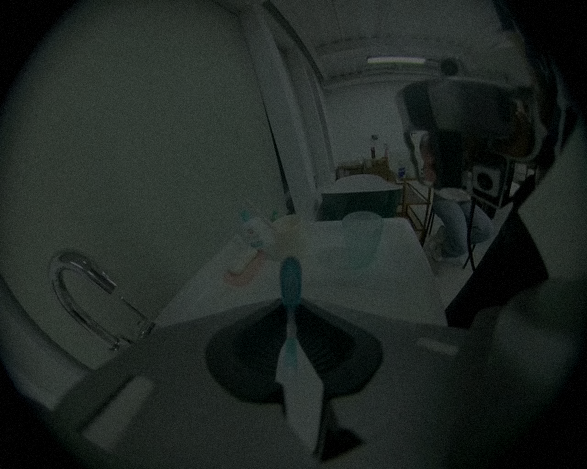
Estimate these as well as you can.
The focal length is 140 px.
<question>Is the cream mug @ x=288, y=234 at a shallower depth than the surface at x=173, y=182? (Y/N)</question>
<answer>Y</answer>
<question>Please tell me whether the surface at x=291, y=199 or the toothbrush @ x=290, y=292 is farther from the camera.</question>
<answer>It's the surface at x=291, y=199.</answer>
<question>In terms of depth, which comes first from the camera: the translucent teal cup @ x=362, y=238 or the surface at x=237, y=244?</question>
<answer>The translucent teal cup @ x=362, y=238.</answer>
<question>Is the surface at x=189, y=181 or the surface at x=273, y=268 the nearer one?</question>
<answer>That's the surface at x=273, y=268.</answer>
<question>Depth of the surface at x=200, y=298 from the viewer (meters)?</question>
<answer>Depth: 0.29 m.</answer>
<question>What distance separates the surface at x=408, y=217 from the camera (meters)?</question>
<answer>1.32 m or so.</answer>
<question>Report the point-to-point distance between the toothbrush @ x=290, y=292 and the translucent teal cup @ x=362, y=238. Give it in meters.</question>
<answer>About 0.19 m, straight-line.</answer>
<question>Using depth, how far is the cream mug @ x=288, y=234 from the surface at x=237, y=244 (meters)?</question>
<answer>Somewhere around 0.20 m.</answer>
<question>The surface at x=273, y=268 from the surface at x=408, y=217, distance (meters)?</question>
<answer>Estimated: 1.72 m.</answer>
